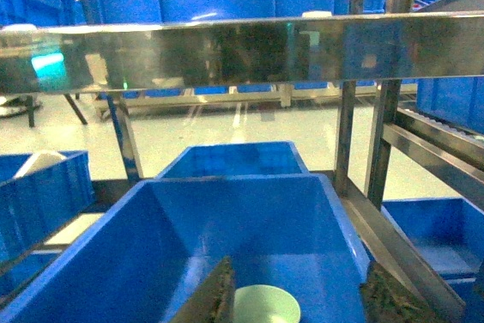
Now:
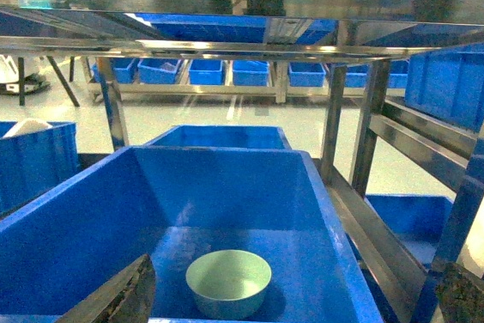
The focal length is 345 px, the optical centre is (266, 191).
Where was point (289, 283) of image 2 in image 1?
[317, 316]
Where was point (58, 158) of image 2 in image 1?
[73, 187]
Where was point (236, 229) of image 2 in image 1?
[257, 257]
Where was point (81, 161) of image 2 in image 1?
[94, 187]
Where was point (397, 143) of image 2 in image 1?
[412, 153]
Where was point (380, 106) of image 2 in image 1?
[392, 116]
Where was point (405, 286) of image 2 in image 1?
[436, 310]
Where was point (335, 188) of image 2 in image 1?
[352, 200]
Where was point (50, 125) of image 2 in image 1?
[63, 156]
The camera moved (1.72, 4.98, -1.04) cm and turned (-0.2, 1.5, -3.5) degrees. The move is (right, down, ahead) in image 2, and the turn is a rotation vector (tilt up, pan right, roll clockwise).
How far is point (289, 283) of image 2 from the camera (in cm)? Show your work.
Same point in image 1: (317, 316)
Lens distortion: small
Corrected for the turn = (317, 316) rotated by (0.2, -1.5, 3.5) degrees = (300, 317)
Disparity in y = 317 − 283 = 34 px
Pixels from centre = 317 − 191 = 126 px
Depth = (focal length × move down − pixels from centre × move ahead) ÷ disparity = (345 × 4.98 − 126 × (-1.04)) ÷ 34 = (1718.1 − (-131.04)) ÷ 34 = 1849.14 ÷ 34 = 54.4 cm
